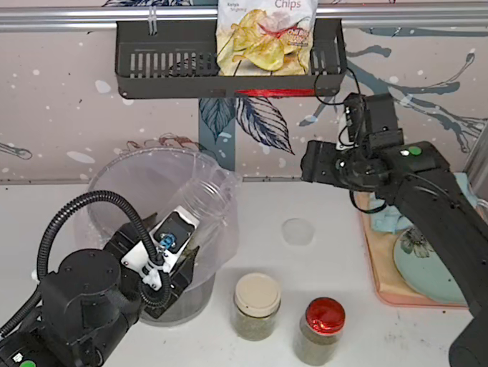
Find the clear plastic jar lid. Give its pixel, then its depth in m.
(296, 231), 1.154 m
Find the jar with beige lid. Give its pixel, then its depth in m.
(256, 294), 0.910 m
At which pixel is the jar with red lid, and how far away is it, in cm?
(323, 317), 85.5 cm
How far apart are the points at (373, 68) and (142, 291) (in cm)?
76.8
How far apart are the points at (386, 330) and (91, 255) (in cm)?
69.9
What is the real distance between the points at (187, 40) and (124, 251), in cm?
54.7
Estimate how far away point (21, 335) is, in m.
0.52
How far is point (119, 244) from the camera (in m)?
0.58
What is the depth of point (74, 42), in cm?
103.3
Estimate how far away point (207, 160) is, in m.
0.91
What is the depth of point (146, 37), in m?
0.94
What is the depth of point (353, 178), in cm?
76.0
